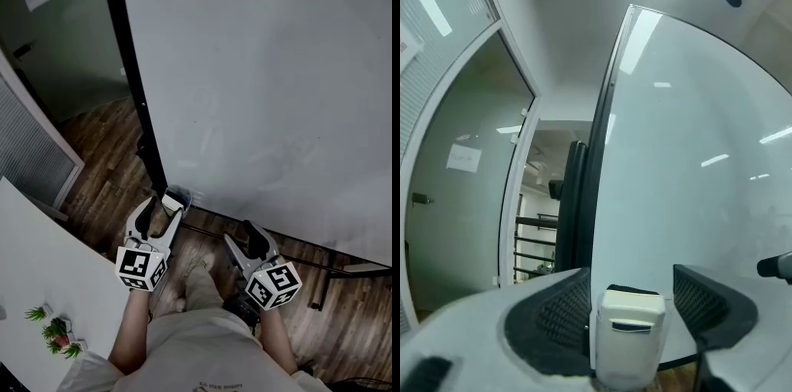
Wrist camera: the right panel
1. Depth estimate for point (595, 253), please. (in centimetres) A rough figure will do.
Roughly 16 cm from the viewpoint.
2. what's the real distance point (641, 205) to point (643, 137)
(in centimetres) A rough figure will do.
About 9 cm.
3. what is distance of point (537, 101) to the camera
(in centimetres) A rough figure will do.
That's 154 cm.
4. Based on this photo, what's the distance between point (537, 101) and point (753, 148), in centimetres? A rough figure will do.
About 197 cm.
